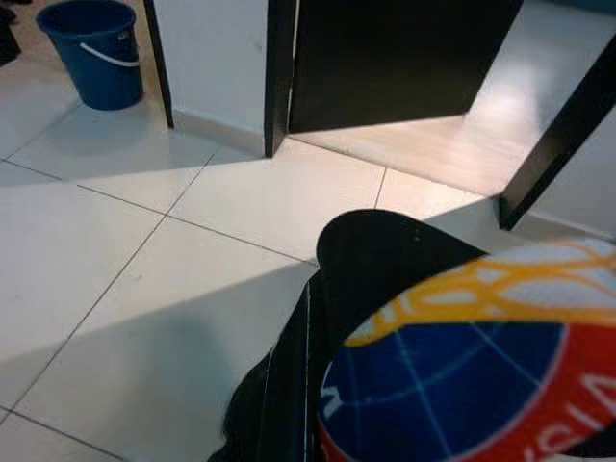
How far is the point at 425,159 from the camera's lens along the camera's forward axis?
1309 millimetres

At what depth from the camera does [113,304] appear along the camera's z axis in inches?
35.34

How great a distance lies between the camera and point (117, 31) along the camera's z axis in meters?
1.202

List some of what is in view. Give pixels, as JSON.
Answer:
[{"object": "garment", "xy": [385, 270]}]

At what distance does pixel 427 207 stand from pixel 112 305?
2.884 ft

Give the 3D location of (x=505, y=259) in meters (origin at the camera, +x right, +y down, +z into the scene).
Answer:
(0.035, 0.005, 0.071)

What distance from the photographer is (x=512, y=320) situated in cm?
5.6

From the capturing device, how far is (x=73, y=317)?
878 millimetres

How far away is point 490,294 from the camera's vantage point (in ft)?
0.207

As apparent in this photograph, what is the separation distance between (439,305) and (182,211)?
1096mm

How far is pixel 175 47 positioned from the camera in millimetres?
1104

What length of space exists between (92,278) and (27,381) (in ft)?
0.811

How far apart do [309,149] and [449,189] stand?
1.532 feet

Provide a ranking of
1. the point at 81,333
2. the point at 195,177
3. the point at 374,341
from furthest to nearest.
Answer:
the point at 195,177 → the point at 81,333 → the point at 374,341

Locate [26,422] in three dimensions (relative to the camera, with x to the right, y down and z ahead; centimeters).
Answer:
(-54.1, 36.5, 74.1)

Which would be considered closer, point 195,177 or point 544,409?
point 544,409

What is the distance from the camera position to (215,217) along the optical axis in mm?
1087

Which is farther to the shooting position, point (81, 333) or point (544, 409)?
point (81, 333)
